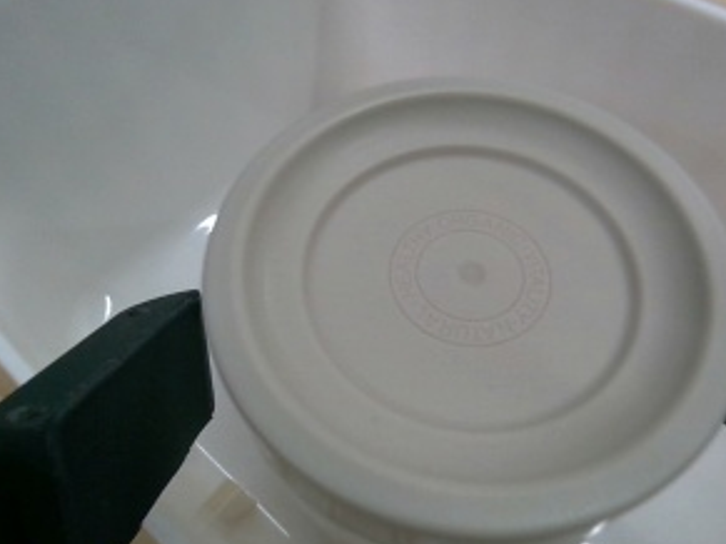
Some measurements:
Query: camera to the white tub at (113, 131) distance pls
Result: 16.0 centimeters
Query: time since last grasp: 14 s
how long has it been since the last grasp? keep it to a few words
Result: 14 seconds
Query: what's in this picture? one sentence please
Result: a round off-white container with a ring of faint text on its lid sits in a white bin, with a dark gripper finger at the left.
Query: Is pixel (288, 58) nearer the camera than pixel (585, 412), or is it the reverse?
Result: Pixel (585, 412)
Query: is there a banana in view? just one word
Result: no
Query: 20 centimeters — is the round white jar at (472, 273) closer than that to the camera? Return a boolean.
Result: True
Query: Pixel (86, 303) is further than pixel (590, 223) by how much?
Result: 9.2 centimeters
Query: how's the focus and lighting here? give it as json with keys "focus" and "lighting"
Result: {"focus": "slightly blurry", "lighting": "dim and soft"}
